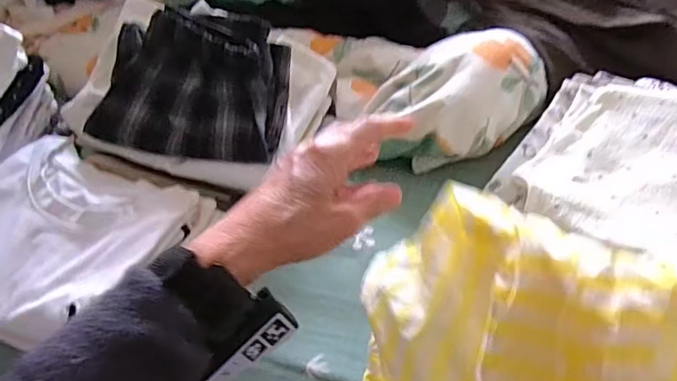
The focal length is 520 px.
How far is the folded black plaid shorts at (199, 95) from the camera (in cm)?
57.2
